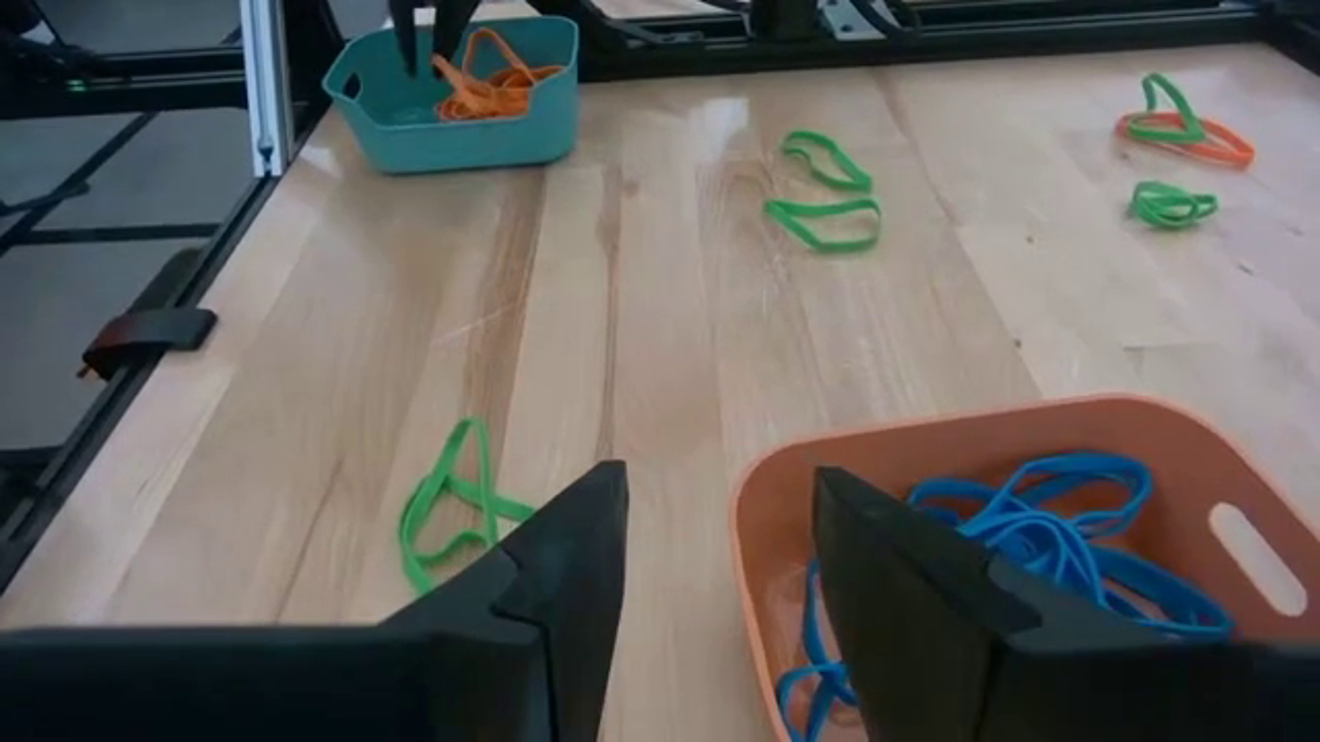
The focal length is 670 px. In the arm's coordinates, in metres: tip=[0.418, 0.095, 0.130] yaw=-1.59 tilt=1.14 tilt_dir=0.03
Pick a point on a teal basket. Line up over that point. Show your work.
Teal basket: at (409, 143)
Going straight down, the gripper lands at: (741, 671)
Offset right in the image ≈ -0.178 m
Offset up in the image ≈ 0.331 m
Image right, in the arm's axes = (cos(yaw), sin(yaw)) = (cos(-1.59), sin(-1.59)) = (-0.019, -1.000)
Image up, in the arm's axes = (-sin(yaw), cos(yaw)) = (1.000, -0.019)
Move = offset right × image right + offset up × image up = -0.178 × (-0.019, -1.000) + 0.331 × (1.000, -0.019) = (0.334, 0.172) m
New position = tip + move = (0.418, 0.095) + (0.334, 0.172) = (0.752, 0.267) m
Distance to move = √(0.334² + 0.172²) = 0.376 m
Lined up to begin with (within 0.02 m)? 0.376 ≥ 0.02, so no
